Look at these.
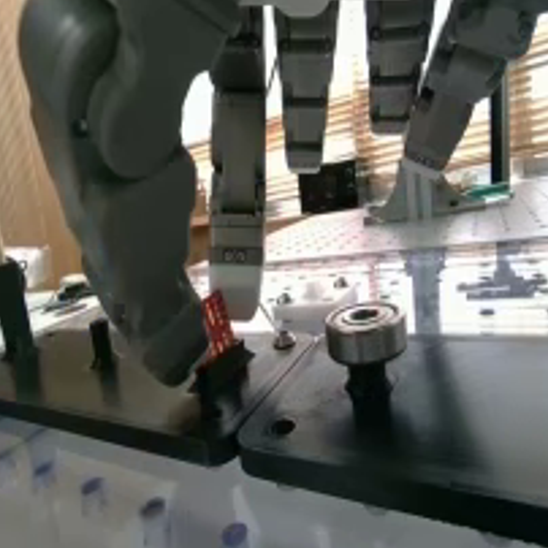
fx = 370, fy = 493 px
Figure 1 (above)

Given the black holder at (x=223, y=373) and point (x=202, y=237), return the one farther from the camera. point (x=202, y=237)
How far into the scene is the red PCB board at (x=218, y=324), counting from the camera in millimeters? 145
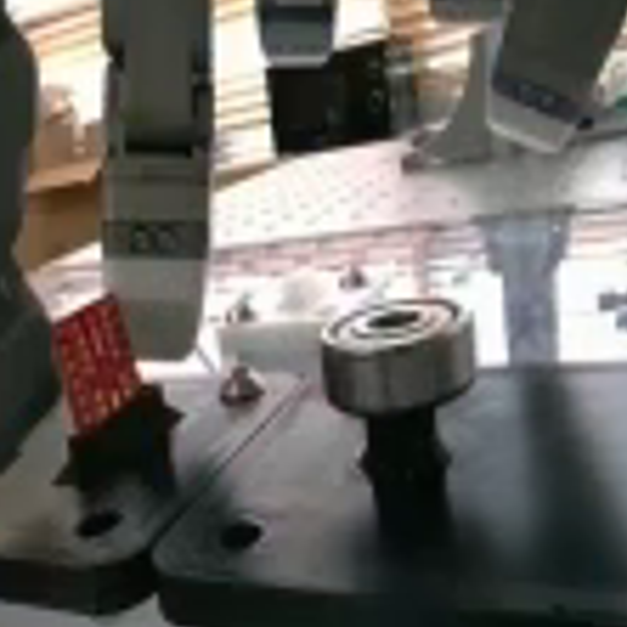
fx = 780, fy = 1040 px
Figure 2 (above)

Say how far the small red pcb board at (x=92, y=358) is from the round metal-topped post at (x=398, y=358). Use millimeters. 63
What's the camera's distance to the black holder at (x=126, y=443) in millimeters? 146
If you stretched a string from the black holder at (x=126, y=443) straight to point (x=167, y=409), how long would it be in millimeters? 12
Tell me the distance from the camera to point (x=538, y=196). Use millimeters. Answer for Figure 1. 438
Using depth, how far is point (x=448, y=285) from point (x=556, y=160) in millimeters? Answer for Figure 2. 225
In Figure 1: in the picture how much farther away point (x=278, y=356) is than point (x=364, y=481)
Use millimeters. 66
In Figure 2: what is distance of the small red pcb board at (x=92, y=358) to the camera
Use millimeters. 146
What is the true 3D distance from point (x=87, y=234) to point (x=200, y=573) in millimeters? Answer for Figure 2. 3210
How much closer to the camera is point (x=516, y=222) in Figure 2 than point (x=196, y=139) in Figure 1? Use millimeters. 3056
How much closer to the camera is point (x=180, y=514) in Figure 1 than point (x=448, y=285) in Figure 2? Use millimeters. 151
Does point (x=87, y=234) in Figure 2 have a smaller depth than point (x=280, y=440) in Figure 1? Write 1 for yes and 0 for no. 0
